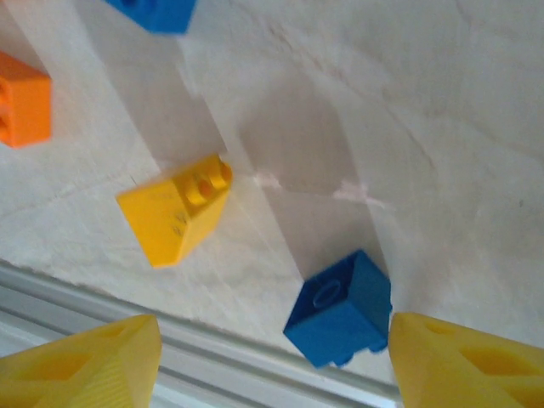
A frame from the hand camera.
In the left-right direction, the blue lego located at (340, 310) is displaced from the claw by 2 centimetres to the right.
